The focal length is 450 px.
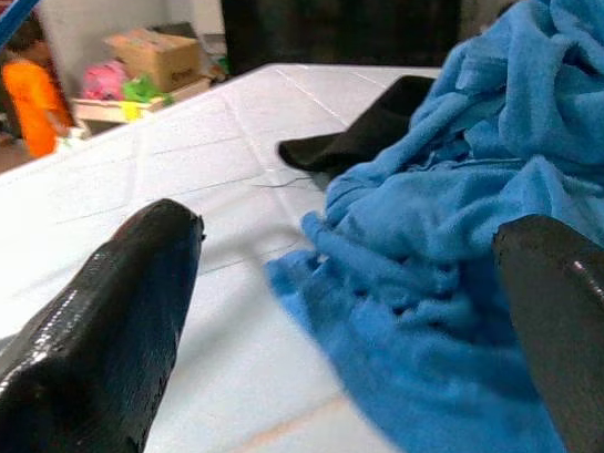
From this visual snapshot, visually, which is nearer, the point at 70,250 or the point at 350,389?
the point at 350,389

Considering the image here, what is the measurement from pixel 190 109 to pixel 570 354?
1.788 ft

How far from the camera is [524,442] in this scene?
5.78 inches

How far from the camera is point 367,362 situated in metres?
0.18

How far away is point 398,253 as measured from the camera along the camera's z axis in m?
0.19

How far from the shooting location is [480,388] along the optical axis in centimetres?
16.1

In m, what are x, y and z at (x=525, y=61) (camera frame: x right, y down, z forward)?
(0.101, -0.075, 0.199)

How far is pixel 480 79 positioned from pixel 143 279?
0.20 meters

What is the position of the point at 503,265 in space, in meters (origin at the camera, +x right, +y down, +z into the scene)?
(0.044, 0.009, 0.099)

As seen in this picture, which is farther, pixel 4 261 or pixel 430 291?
pixel 4 261

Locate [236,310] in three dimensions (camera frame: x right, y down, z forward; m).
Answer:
(-0.033, 0.042, 0.228)

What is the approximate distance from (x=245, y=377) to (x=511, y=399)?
10.3 cm

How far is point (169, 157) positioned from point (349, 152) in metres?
0.20

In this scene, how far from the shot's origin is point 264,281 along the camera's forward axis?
247mm

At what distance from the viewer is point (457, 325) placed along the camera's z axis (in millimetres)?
173

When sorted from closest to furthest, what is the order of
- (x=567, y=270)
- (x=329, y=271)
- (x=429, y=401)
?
(x=567, y=270), (x=429, y=401), (x=329, y=271)

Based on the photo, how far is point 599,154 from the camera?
18.2 cm

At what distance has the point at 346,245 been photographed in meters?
0.21

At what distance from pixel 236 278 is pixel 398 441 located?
0.12 m

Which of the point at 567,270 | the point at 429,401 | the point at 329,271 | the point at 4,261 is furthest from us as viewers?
the point at 4,261

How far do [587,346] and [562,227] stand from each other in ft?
0.09

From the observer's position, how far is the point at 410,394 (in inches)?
6.64

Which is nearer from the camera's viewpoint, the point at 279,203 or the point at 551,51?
the point at 551,51
